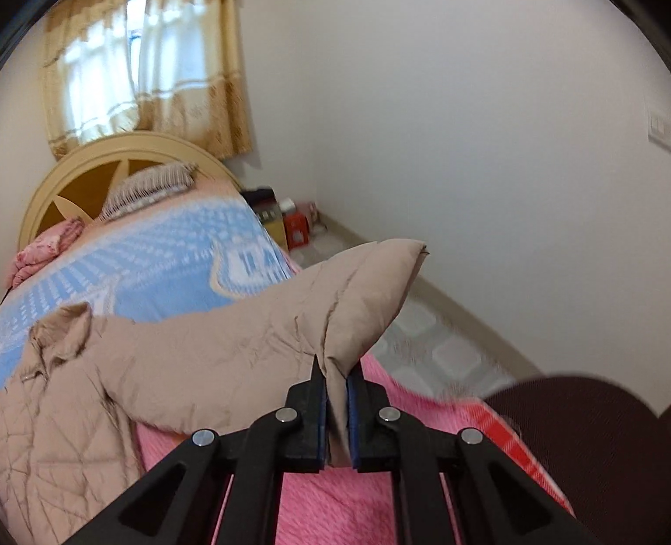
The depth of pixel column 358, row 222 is one thousand six hundred fifty-eight millimetres.
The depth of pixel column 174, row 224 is eight hundred twenty-nine millimetres.
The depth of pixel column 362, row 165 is one thousand three hundred eighty-two millimetres.
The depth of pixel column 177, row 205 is one thousand forty-seven millimetres.
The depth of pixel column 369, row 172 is one thousand three hundred fifty-nine millimetres.
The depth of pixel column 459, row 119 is seven hundred eighty-one millimetres.
